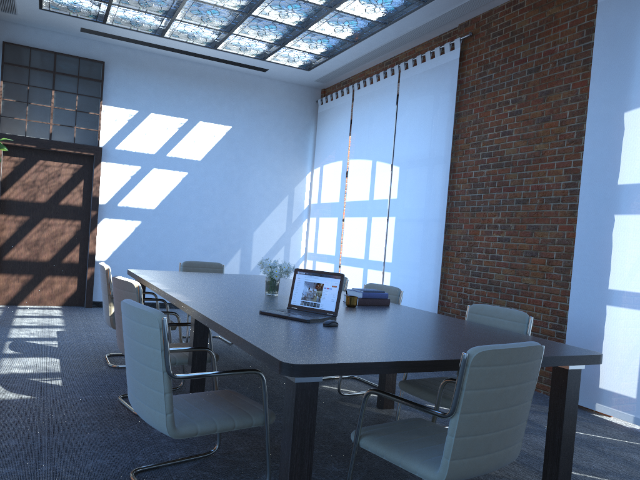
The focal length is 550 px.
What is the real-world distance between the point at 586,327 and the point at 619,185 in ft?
4.05

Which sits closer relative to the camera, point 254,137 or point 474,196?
point 474,196

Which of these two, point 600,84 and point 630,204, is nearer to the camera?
point 630,204

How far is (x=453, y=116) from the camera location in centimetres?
653

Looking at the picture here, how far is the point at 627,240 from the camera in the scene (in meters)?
4.50

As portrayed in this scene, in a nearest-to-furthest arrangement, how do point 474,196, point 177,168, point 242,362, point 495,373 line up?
point 495,373 < point 242,362 < point 474,196 < point 177,168

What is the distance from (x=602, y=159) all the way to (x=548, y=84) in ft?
3.59

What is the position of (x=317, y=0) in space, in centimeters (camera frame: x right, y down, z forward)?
(-3, -299, 632)

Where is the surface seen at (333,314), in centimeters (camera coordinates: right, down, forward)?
(8, 31, 336)

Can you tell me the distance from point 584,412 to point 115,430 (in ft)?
12.3

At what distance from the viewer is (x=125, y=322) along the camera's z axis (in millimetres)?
2685

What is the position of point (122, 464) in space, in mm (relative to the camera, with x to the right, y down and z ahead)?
(-1057, 1086, 2969)

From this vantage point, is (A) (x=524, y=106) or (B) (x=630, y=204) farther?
(A) (x=524, y=106)

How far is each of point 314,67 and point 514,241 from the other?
15.3 ft

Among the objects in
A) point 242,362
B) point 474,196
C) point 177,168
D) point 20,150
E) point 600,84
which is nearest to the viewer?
point 600,84

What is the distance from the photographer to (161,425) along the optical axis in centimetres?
246

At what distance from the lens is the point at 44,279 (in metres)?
8.23

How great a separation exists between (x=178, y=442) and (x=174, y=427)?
3.23 ft

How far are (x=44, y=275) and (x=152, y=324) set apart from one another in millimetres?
6715

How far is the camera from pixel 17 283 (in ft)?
26.5

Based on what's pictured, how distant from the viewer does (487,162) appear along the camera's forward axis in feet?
20.0

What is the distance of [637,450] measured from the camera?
152 inches

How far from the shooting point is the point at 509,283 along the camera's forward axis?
571 centimetres
